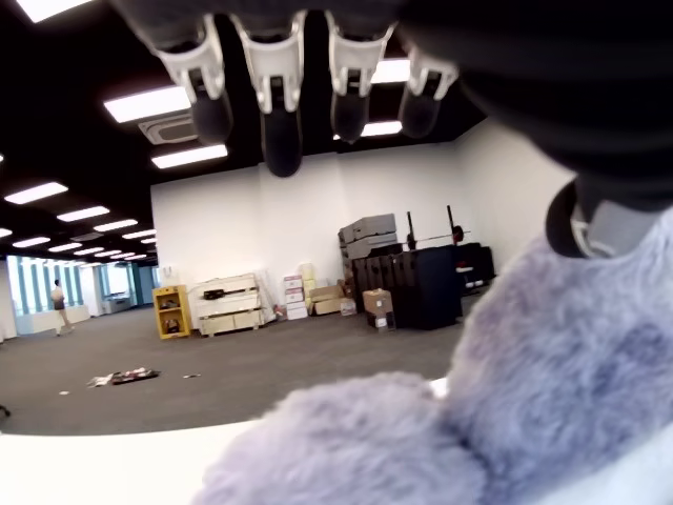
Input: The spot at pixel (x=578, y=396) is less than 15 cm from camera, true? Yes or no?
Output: yes
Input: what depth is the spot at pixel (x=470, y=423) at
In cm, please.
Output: 10 cm
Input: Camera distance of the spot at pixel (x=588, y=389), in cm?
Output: 9 cm
